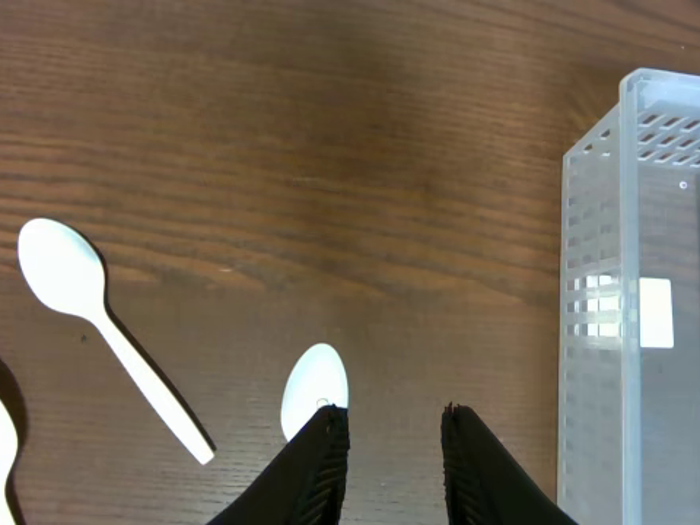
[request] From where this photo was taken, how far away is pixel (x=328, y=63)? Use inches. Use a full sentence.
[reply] The camera sees pixel (x=328, y=63) at a depth of 12.2 in.
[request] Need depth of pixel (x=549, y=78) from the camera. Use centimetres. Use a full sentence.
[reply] Seen from the camera, pixel (x=549, y=78) lies at a depth of 31.8 cm.
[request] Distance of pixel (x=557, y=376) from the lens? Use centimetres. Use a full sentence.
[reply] Pixel (x=557, y=376) has a depth from the camera of 28.9 cm.
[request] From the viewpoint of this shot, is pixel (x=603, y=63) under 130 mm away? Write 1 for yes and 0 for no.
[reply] 0
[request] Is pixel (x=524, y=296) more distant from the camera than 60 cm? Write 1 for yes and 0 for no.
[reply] 0
